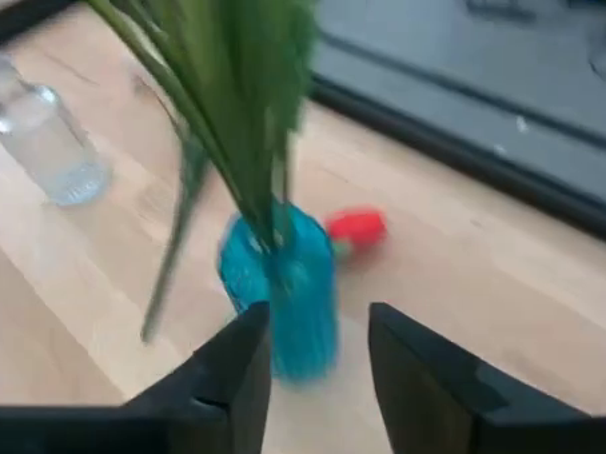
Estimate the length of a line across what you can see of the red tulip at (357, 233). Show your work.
Actual span: about 3.3 cm
Endpoints: (351, 207), (362, 251)
Span in the image = sqrt((362 - 351)^2 + (251 - 207)^2) = 45 px
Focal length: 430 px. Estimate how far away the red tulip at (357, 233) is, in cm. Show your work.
Depth = focal length * actual span / span in the image = 430 * 3.3 / 45 = 31.5 cm
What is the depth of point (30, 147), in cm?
33.7
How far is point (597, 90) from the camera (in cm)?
161.5
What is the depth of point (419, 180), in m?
0.354
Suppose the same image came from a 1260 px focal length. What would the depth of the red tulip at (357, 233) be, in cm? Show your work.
Depth = focal length * actual span / span in the image = 1260 * 3.3 / 45 = 92.4 cm
